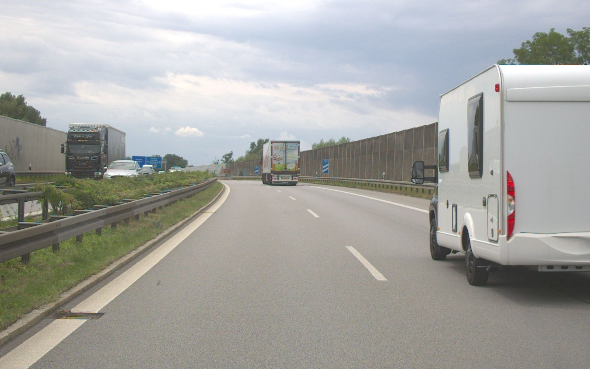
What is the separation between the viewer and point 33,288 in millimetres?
11832

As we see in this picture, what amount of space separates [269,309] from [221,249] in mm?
8166

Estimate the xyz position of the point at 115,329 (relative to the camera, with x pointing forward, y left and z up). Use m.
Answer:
(10.06, 1.65, -1.32)

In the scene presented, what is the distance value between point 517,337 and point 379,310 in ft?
6.84

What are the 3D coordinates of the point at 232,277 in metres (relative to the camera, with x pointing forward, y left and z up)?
(14.68, 0.83, -1.24)

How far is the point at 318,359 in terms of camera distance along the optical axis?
28.3ft

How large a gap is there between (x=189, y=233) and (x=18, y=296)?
42.3ft

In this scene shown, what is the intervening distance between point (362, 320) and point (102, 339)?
2686 millimetres

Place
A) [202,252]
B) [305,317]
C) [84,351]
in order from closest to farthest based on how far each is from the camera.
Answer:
[84,351]
[305,317]
[202,252]

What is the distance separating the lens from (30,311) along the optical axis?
10396 millimetres

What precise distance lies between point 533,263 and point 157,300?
4.17 m

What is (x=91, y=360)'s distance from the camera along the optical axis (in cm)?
851

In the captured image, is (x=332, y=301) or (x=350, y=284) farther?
(x=350, y=284)

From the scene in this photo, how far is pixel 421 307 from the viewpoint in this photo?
11.8m

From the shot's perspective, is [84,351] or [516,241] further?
[516,241]

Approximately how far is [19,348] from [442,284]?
6.39 m

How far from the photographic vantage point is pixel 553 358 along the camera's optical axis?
8659 mm

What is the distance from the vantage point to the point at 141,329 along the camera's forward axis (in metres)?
10.0

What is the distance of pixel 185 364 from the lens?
834 cm

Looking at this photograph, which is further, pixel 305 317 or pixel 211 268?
pixel 211 268

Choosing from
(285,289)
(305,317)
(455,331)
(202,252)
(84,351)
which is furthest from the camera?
(202,252)

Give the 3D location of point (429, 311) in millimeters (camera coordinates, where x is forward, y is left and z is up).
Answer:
(11385, -1397, -1306)

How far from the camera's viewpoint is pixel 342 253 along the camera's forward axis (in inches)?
737
